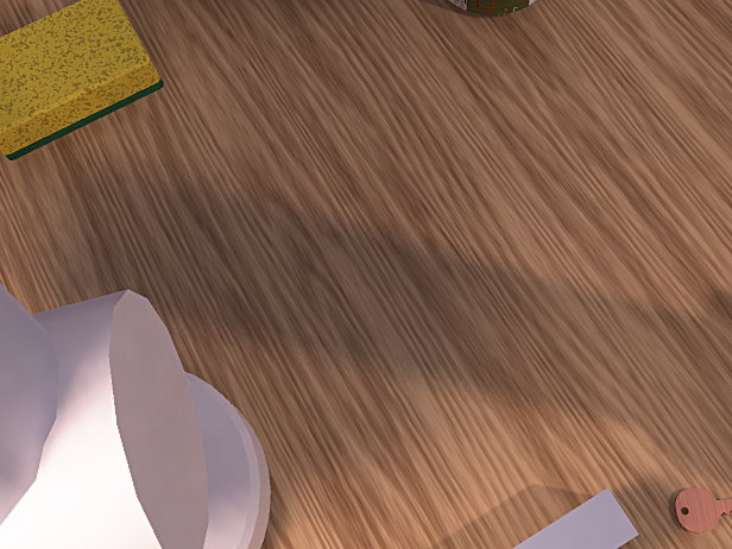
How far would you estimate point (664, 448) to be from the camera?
0.440 m

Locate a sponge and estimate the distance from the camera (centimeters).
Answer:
(57, 75), 53.6 centimeters

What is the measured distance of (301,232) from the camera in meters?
0.510

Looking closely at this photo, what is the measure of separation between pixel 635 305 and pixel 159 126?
0.331 meters

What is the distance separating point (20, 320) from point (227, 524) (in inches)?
7.47

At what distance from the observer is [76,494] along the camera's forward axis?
0.272 meters

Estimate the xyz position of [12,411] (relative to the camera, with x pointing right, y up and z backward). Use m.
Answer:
(-0.107, -0.042, -0.253)

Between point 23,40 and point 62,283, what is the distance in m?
0.171

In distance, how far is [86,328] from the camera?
0.964 feet

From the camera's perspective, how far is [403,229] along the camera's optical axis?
50.4cm

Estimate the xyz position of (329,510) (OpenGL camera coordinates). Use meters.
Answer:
(-0.019, -0.128, -0.446)

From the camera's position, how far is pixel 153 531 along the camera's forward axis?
28.0 cm

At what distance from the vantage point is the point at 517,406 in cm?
45.6

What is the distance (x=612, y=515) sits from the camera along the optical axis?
39.6 centimetres

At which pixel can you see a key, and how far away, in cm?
[705,509], 42.3 cm
